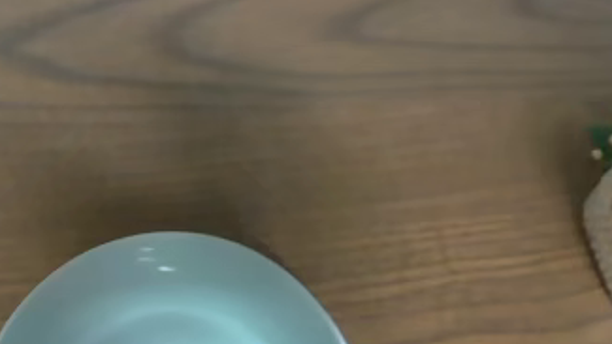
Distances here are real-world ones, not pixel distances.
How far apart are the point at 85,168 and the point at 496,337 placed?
224 millimetres

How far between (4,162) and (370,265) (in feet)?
0.631

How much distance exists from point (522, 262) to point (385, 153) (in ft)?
0.307

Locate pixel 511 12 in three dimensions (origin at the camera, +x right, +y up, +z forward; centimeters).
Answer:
(13.6, 10.6, 42.9)

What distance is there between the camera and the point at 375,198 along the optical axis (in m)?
0.335

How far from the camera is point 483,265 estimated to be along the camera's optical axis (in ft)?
1.084

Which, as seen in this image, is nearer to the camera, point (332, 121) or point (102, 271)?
point (102, 271)

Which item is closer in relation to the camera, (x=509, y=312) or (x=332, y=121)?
(x=509, y=312)

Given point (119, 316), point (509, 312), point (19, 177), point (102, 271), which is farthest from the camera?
point (509, 312)

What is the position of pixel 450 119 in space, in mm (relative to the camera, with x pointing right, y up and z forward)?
(84, 31, 373)

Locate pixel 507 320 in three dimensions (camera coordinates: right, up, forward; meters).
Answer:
(0.101, -0.076, 0.319)

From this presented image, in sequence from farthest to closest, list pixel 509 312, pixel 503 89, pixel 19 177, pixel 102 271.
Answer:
pixel 503 89 → pixel 509 312 → pixel 19 177 → pixel 102 271

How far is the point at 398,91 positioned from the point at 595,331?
0.168m

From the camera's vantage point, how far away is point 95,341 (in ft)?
0.732

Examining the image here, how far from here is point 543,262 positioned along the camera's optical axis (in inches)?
13.39

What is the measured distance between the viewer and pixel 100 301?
215 millimetres

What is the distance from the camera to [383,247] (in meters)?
0.322

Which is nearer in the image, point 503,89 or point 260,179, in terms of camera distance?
point 260,179

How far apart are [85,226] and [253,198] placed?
0.281 ft

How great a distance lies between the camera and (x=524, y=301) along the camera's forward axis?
0.326 m

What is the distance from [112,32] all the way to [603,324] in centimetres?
31.1

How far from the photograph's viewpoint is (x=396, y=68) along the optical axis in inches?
15.05

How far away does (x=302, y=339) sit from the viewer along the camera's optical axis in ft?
0.715
